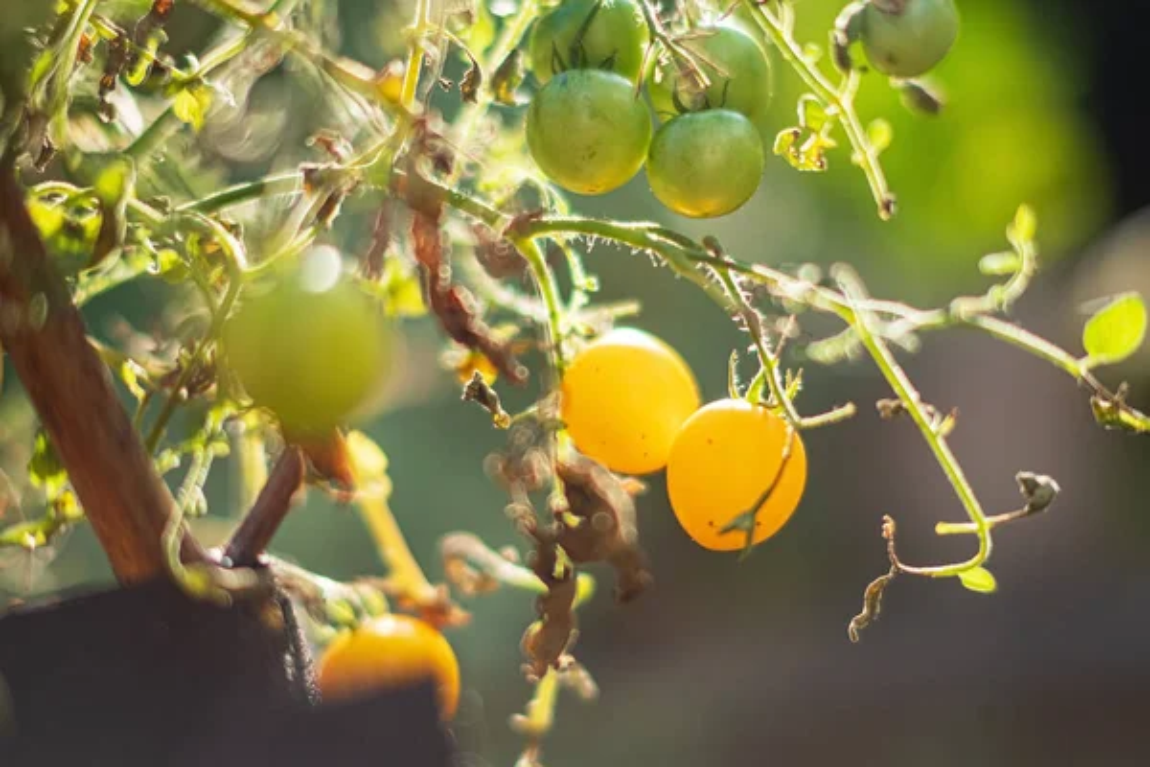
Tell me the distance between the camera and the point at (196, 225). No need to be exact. About 0.34 metres
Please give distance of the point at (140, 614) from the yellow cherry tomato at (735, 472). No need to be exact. About 0.11 metres
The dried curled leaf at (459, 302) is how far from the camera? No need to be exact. About 0.35 metres
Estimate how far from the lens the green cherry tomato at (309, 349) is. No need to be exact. About 0.30 metres
